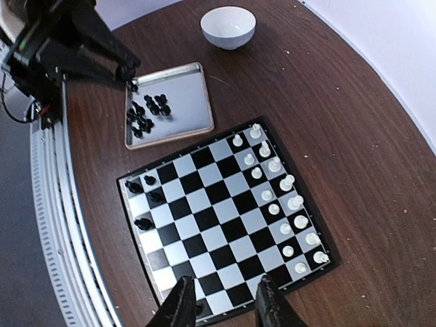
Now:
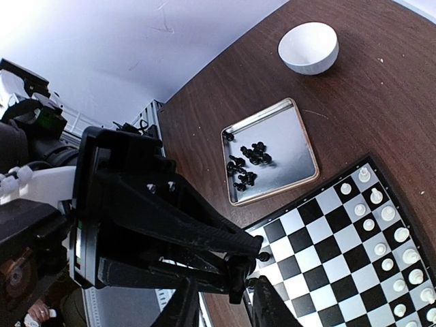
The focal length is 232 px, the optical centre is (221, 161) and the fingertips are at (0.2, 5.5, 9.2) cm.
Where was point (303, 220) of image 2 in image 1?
[195, 164]
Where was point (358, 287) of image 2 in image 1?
[247, 229]
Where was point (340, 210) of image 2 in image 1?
[231, 159]
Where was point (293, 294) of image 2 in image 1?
[184, 235]
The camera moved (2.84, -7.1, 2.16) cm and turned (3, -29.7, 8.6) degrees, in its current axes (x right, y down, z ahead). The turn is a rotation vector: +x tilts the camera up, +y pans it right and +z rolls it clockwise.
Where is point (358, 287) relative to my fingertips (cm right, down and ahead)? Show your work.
Same point in image 1: (247, 229)
Lens distortion: too large to triangulate
Depth by eye: about 23.9 cm
Right of the camera: about 18.3 cm
Down from the camera: about 16.8 cm
Offset = (right, down, depth) - fingertips = (18.3, 16.8, 23.9) - (0.2, 5.5, 9.2) = (18.1, 11.3, 14.7) cm
Between the fingers? no
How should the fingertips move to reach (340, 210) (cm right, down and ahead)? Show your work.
Same point in image 1: (231, 159)
Lens distortion: too large to triangulate
Depth by eye: about 29.4 cm
Right of the camera: about 16.9 cm
Down from the camera: about 7.0 cm
Offset = (right, down, depth) - fingertips = (16.9, 7.0, 29.4) - (0.2, 5.5, 9.2) = (16.7, 1.5, 20.2) cm
Between the fingers? no
